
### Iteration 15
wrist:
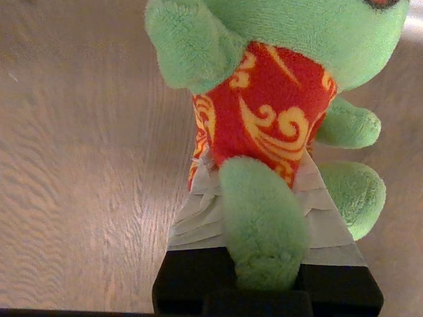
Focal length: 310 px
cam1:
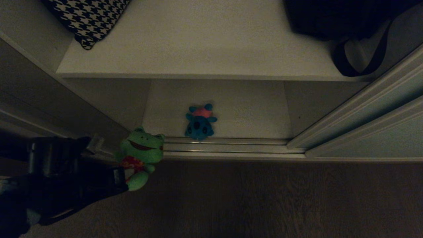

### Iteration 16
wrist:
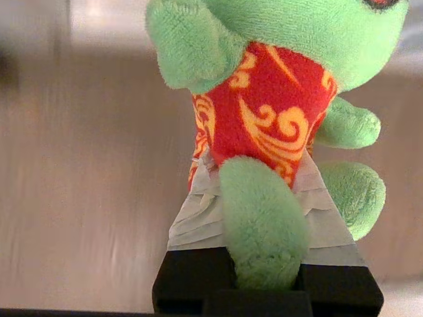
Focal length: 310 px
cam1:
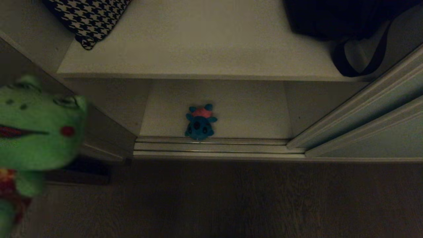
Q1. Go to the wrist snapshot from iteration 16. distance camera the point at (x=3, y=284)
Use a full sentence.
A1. The point at (x=3, y=284) appears at a camera distance of 72.4 centimeters.

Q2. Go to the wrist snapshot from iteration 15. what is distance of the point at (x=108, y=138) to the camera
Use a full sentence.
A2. In camera coordinates, the point at (x=108, y=138) has a depth of 49.2 centimeters.

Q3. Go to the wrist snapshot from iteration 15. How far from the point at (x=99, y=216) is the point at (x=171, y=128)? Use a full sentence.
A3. The point at (x=171, y=128) and the point at (x=99, y=216) are 19.6 centimeters apart.

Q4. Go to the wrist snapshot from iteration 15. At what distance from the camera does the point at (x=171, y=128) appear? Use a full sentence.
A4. Looking through the camera, the point at (x=171, y=128) is about 50.8 centimeters away.

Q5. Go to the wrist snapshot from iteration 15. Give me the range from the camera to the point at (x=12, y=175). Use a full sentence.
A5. The point at (x=12, y=175) has a depth from the camera of 48.0 centimeters.

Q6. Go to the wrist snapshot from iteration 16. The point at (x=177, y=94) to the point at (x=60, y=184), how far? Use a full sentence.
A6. The distance from the point at (x=177, y=94) to the point at (x=60, y=184) is 35.0 centimeters.

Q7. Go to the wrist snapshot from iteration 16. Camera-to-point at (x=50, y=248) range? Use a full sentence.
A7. The camera sees the point at (x=50, y=248) at a depth of 74.1 centimeters.

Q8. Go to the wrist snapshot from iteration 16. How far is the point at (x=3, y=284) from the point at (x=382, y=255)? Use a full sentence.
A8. Measured point to point, the point at (x=3, y=284) and the point at (x=382, y=255) are 110.1 centimeters apart.

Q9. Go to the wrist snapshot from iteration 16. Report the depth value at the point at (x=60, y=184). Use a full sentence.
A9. Looking through the camera, the point at (x=60, y=184) is about 72.6 centimeters away.

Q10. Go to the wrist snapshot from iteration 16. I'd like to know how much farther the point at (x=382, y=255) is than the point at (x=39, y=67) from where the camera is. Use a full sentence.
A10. The depth gap between the point at (x=39, y=67) and the farther point at (x=382, y=255) is 32.4 centimeters.

